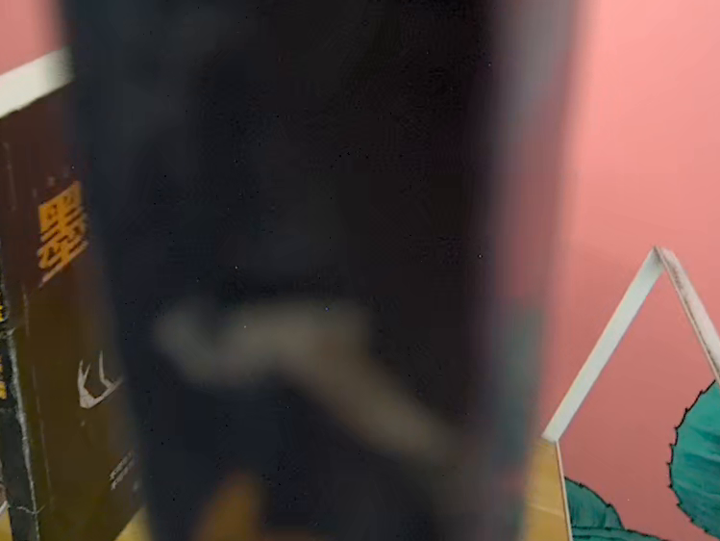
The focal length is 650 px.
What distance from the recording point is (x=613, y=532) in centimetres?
65.5

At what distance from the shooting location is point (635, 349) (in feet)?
1.83

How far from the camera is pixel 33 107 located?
183 millimetres

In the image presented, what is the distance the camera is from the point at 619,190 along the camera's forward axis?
49.6cm

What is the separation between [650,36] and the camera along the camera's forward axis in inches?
17.30

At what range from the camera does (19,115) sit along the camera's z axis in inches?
7.06

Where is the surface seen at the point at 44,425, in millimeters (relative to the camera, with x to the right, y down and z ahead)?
(-112, 50, 235)

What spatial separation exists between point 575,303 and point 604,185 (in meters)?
0.10

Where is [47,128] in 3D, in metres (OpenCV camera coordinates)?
(-0.093, -0.040, 0.191)

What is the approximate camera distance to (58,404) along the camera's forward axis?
0.783ft

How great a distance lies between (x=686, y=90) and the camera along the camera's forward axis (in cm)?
45.3

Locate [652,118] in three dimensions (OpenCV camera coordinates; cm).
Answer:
(21.3, -10.4, 46.6)

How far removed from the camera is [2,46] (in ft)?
1.70

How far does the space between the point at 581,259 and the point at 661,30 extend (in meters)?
0.17
